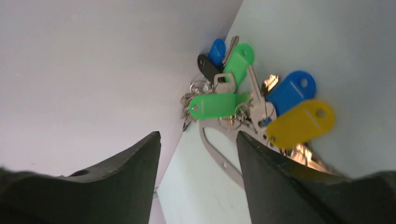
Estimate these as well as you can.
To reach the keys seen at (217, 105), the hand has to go right.
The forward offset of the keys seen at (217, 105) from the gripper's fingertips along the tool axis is 1.5 inches.
